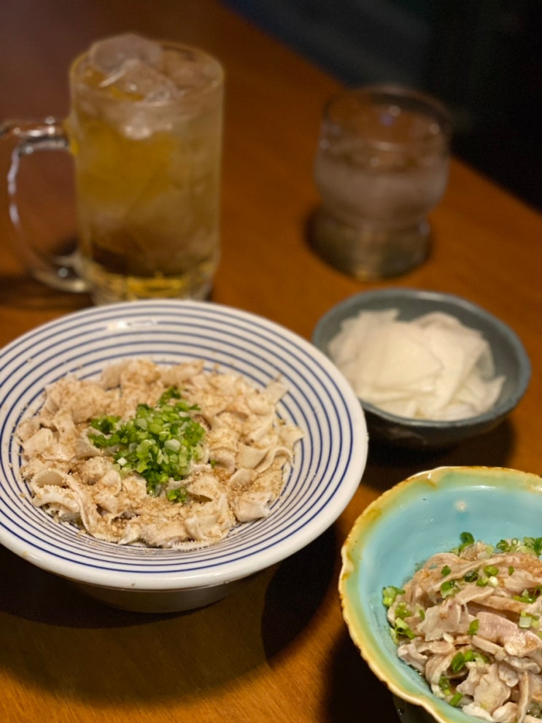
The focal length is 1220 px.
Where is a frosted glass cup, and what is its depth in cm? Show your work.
Pixel: (379, 179)
Opposite edges: (360, 279), (395, 87)
Size in the image = sqrt((395 - 360)^2 + (279 - 87)^2) = 195 px
Physical size: about 11.8 cm
Depth = focal length * physical size / size in the image = 1220 * 11.8 / 195 = 73.8 cm
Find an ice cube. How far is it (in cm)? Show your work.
Pixel: (122, 52)
Opposite edges: (88, 58), (161, 48)
Size in the image = sqrt((161 - 88)^2 + (58 - 48)^2) = 74 px
Physical size: about 3.8 cm
Depth = focal length * physical size / size in the image = 1220 * 3.8 / 74 = 62.6 cm
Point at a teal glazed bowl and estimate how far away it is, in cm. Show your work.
Pixel: (467, 316)
Opposite edges: (330, 309), (516, 406)
Size in the image = sqrt((516 - 330)^2 + (406 - 309)^2) = 210 px
Physical size: about 10.7 cm
Depth = focal length * physical size / size in the image = 1220 * 10.7 / 210 = 62.2 cm
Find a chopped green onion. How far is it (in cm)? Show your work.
Pixel: (154, 441)
Opposite edges: (91, 441), (202, 439)
Size in the image = sqrt((202 - 91)^2 + (441 - 439)^2) = 111 px
Physical size: about 4.9 cm
Depth = focal length * physical size / size in the image = 1220 * 4.9 / 111 = 53.9 cm
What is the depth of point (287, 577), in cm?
54.5
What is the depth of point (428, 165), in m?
0.717
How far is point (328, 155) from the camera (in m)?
0.729
